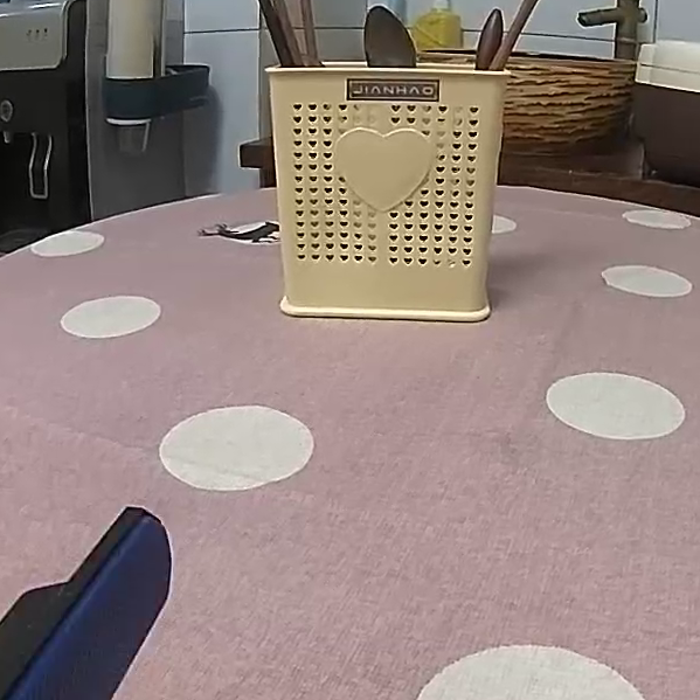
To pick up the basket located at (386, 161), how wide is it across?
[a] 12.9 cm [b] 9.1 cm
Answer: a
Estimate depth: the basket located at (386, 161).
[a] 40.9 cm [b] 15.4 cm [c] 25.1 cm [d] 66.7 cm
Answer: a
